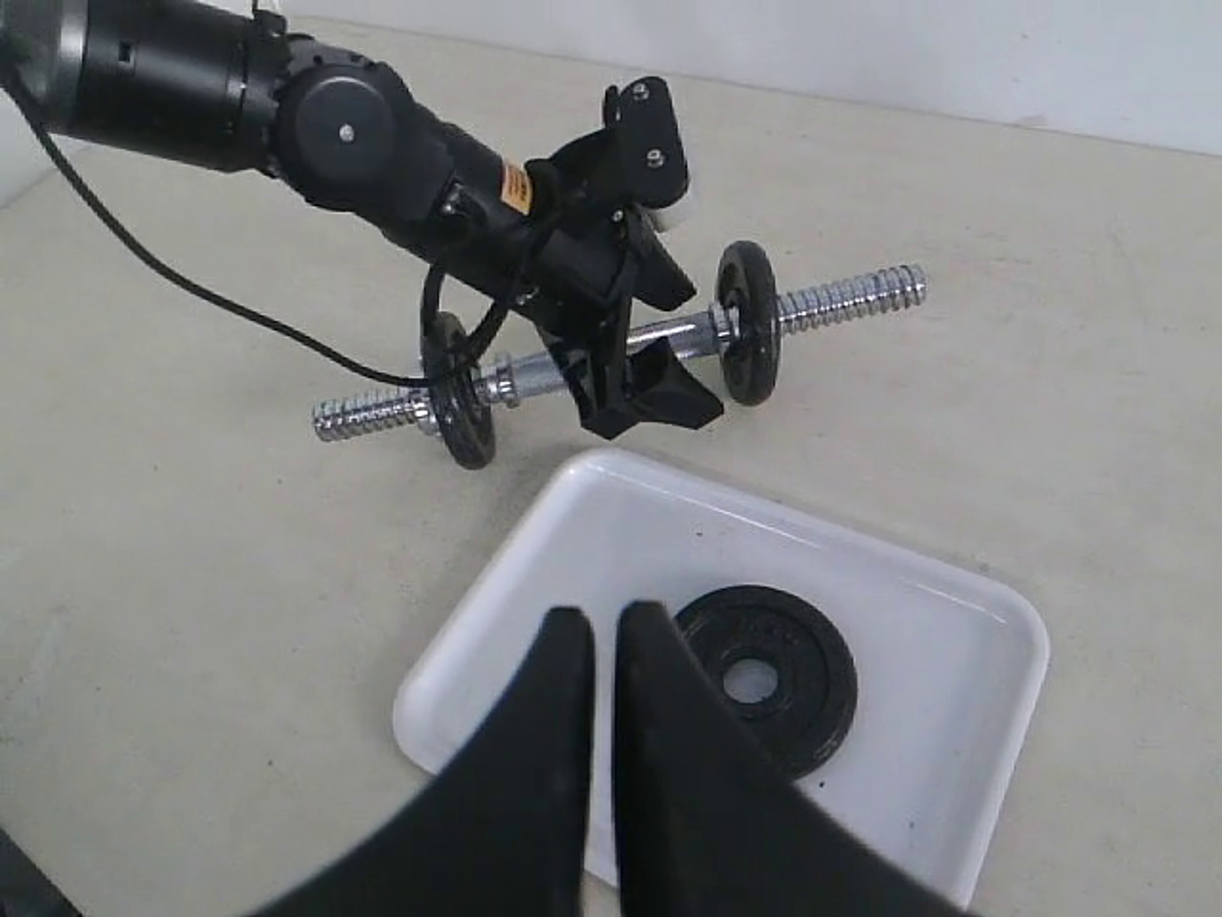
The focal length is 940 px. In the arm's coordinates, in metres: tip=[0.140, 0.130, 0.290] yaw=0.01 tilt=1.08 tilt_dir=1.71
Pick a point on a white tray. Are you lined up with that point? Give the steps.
White tray: at (575, 554)
Spot straight below the gripper: below the image
Gap right in the image ≈ -0.084 m
Gap up in the image ≈ 0.219 m
Image right, in the arm's axes = (cos(yaw), sin(yaw)) = (cos(0.01), sin(0.01)) = (1.000, 0.010)
Image up, in the arm's axes = (-sin(yaw), cos(yaw)) = (-0.010, 1.000)
Move = gap right × image right + gap up × image up = -0.084 × (1.000, 0.010) + 0.219 × (-0.010, 1.000) = (-0.086, 0.218) m
Goal = tip + move = (0.140, 0.130) + (-0.086, 0.218) = (0.054, 0.348) m
Distance to move = √((-0.086)² + 0.218²) = 0.234 m
Lined up (within 0.02 m)? 0.234 ≥ 0.02, so no
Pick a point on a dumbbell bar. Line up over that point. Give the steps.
Dumbbell bar: at (841, 298)
Spot straight below the gripper: below the image
Gap right in the image ≈ 0.074 m
Gap up in the image ≈ 0.333 m
Image right, in the arm's axes = (cos(yaw), sin(yaw)) = (cos(0.01), sin(0.01)) = (1.000, 0.010)
Image up, in the arm's axes = (-sin(yaw), cos(yaw)) = (-0.010, 1.000)
Move = gap right × image right + gap up × image up = 0.074 × (1.000, 0.010) + 0.333 × (-0.010, 1.000) = (0.071, 0.334) m
Goal = tip + move = (0.140, 0.130) + (0.071, 0.334) = (0.211, 0.464) m
Distance to move = √(0.071² + 0.334²) = 0.341 m
Lined up before moving (within 0.02 m)? 0.341 ≥ 0.02, so no
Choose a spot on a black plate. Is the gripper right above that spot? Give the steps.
Black plate: at (768, 677)
Spot straight below the gripper: below the image
Gap right in the image ≈ 0.011 m
Gap up in the image ≈ 0.139 m
Image right, in the arm's axes = (cos(yaw), sin(yaw)) = (cos(0.01), sin(0.01)) = (1.000, 0.010)
Image up, in the arm's axes = (-sin(yaw), cos(yaw)) = (-0.010, 1.000)
Move = gap right × image right + gap up × image up = 0.011 × (1.000, 0.010) + 0.139 × (-0.010, 1.000) = (0.010, 0.139) m
Goal = tip + move = (0.140, 0.130) + (0.010, 0.139) = (0.150, 0.269) m
Distance to move = √(0.010² + 0.139²) = 0.139 m
Lined up (within 0.02 m)? 0.139 ≥ 0.02, so no
